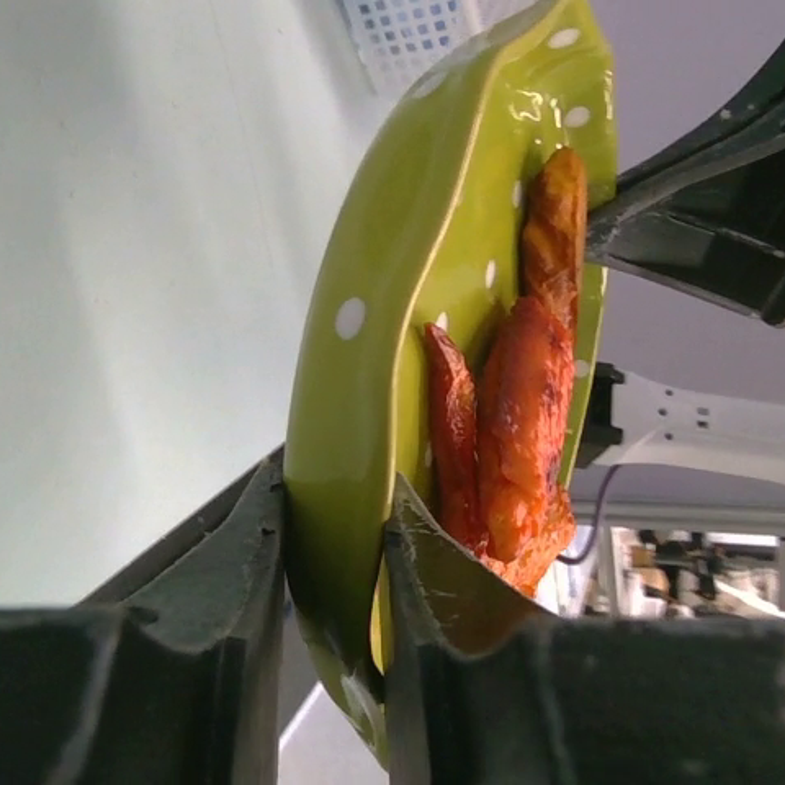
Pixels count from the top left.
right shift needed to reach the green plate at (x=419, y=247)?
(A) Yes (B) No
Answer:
(A) Yes
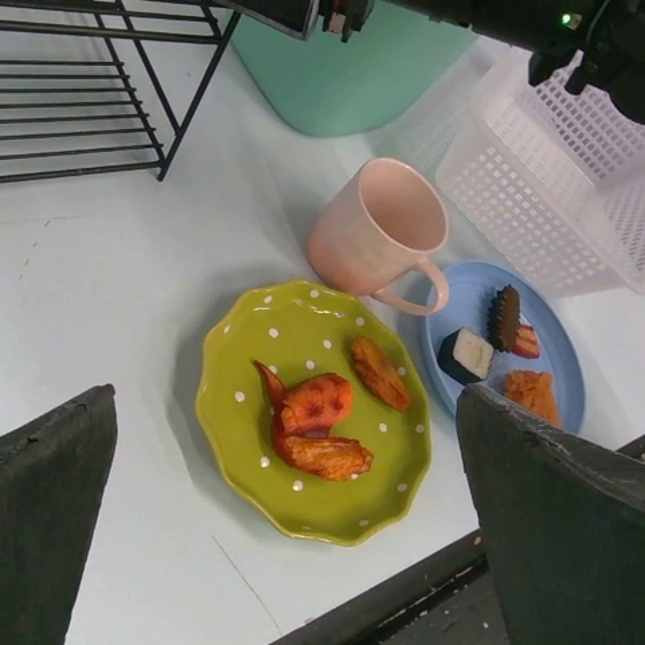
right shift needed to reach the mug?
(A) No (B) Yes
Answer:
(B) Yes
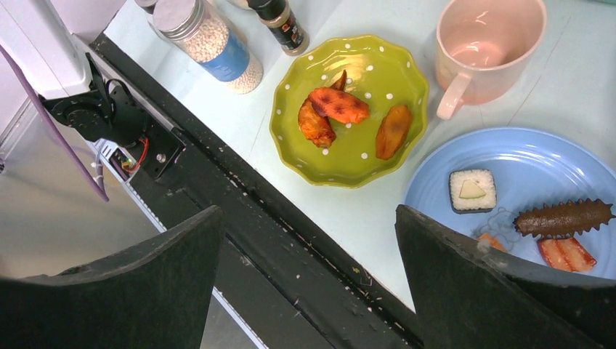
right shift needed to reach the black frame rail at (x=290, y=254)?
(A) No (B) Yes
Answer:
(A) No
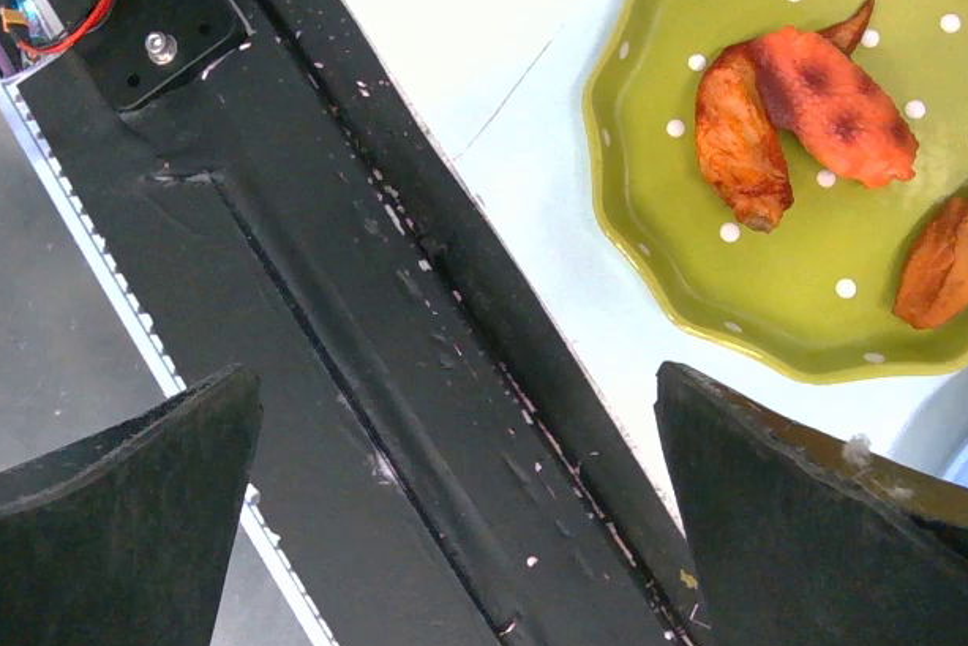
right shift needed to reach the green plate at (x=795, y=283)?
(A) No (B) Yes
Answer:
(B) Yes
